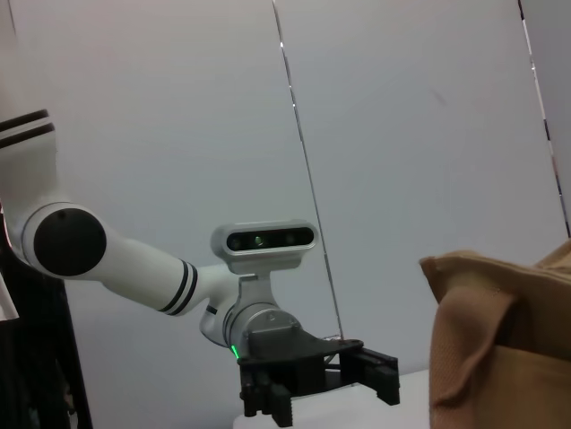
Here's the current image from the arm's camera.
> Locate a grey wall with one point. It may not be in the frame, in which case answer N/A.
[402, 134]
